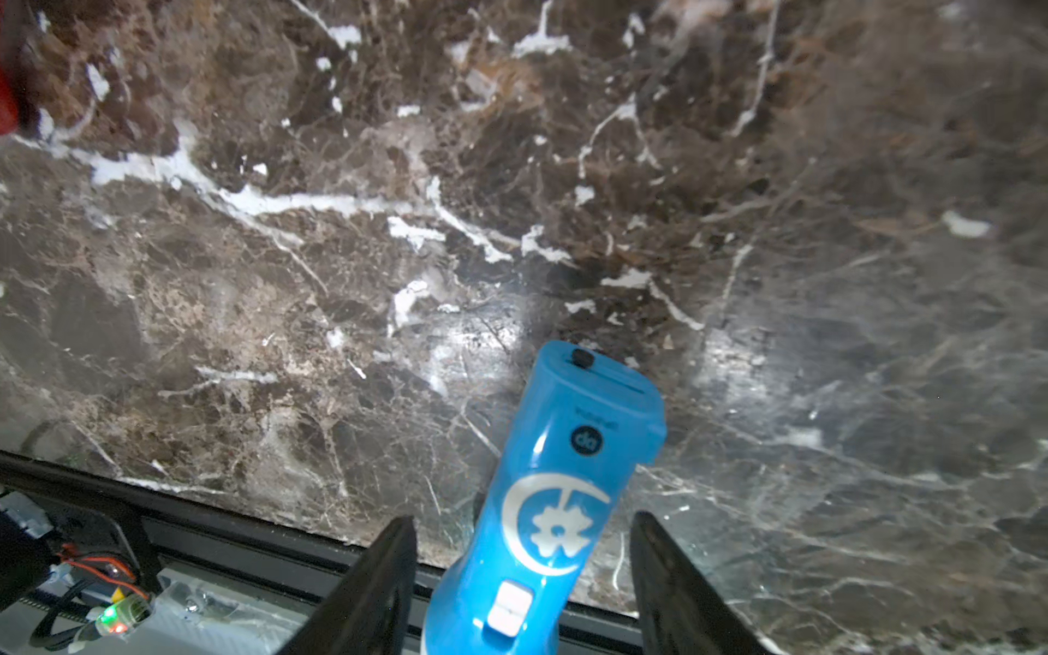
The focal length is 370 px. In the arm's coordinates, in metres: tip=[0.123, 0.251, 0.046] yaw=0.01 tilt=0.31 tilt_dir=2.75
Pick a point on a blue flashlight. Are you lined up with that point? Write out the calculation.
Blue flashlight: pixel (568, 481)
Spot straight below the gripper: (530, 519)
Gap right in the image ≈ 0.009 m
Gap up in the image ≈ 0.012 m
Image right, in the arm's axes = (cos(yaw), sin(yaw)) = (cos(0.01), sin(0.01)) = (1.000, 0.010)
Image up, in the arm's axes = (-sin(yaw), cos(yaw)) = (-0.010, 1.000)
Move = gap right × image right + gap up × image up = 0.009 × (1.000, 0.010) + 0.012 × (-0.010, 1.000) = (0.009, 0.012) m
Goal = tip + move = (0.123, 0.251) + (0.009, 0.012) = (0.132, 0.263) m
Length of the move = √(0.009² + 0.012²) = 0.015 m
Lined up (within 0.02 m)? 0.015 < 0.02, so yes
